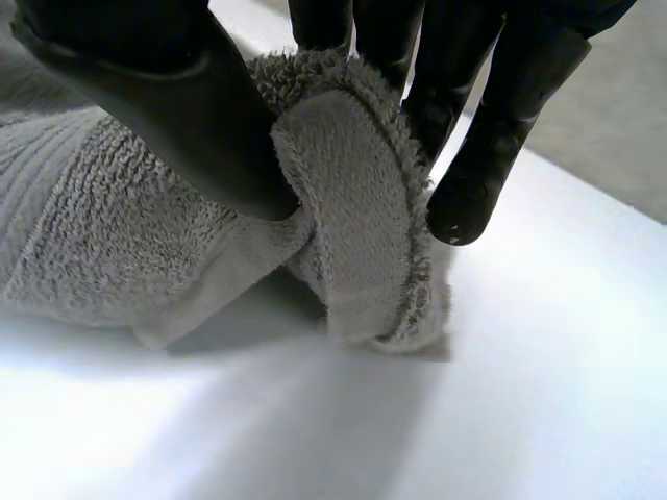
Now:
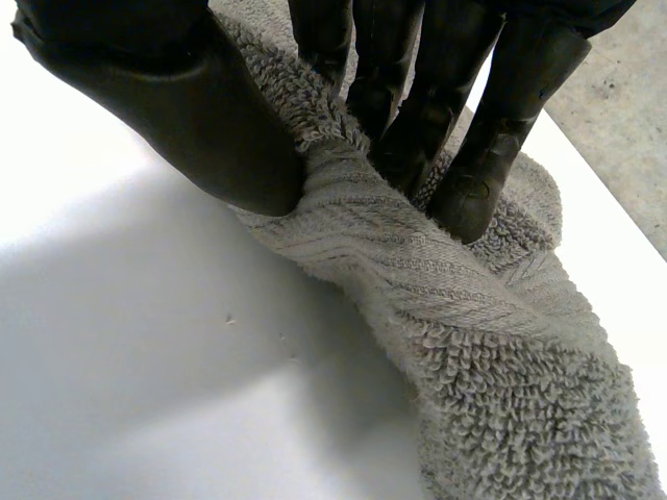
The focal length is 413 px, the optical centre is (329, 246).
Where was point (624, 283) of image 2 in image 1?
[620, 281]
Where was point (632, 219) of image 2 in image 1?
[615, 197]
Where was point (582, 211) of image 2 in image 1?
[551, 223]
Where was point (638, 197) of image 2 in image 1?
[611, 175]
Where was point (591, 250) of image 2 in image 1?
[570, 263]
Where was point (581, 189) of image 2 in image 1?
[545, 196]
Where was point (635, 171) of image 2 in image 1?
[596, 153]
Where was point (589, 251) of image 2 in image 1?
[568, 266]
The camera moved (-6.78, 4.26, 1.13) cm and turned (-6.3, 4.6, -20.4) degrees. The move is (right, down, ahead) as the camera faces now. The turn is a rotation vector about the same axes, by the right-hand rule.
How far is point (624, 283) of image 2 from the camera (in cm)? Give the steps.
Same point in image 1: (620, 281)
Lens distortion: small
With the camera's turn undone = (620, 281) rotated by (6.3, -4.6, 20.4) degrees = (549, 323)
Shift in x = 549 - 624 = -75 px
Pixels from centre = 549 - 329 = 220 px
Depth = (focal length × move right - pixels from centre × move ahead) / shift = (413 × (-6.78) - 220 × 1.13) / (-75) = (-2800.14 - 248.6) / (-75) = -3048.74 / (-75) = 40.6 cm
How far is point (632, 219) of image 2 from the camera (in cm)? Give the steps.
Same point in image 1: (615, 197)
Lens distortion: small
With the camera's turn undone = (615, 197) rotated by (6.3, -4.6, 20.4) degrees = (577, 248)
Shift in x = 577 - 632 = -55 px
Pixels from centre = 577 - 329 = 248 px
Depth = (focal length × move right - pixels from centre × move ahead) / shift = (413 × (-6.78) - 248 × 1.13) / (-55) = (-2800.14 - 280.24) / (-55) = -3080.38 / (-55) = 56.0 cm
